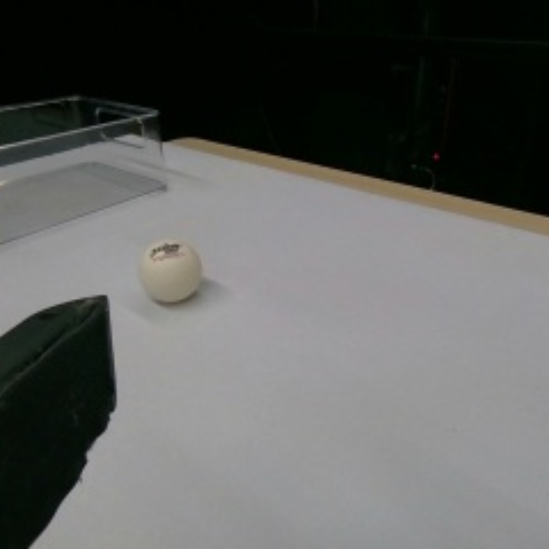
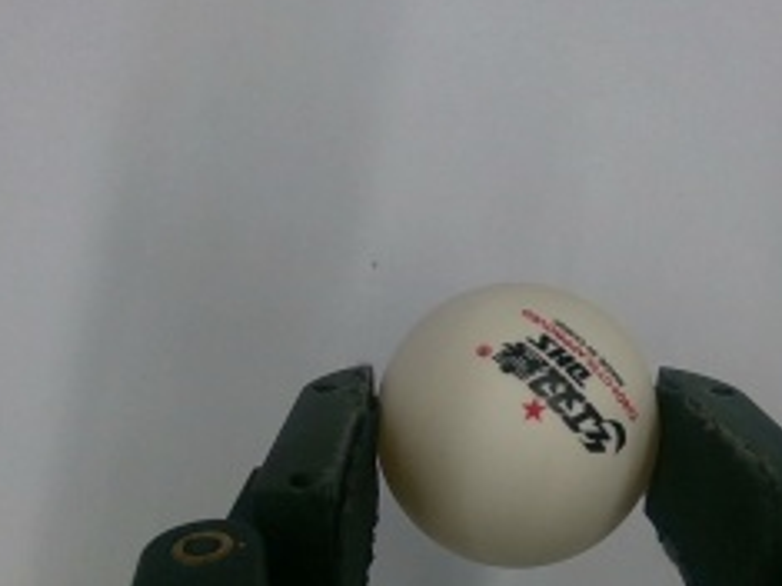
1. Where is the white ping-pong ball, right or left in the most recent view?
right
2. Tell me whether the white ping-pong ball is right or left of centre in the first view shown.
left
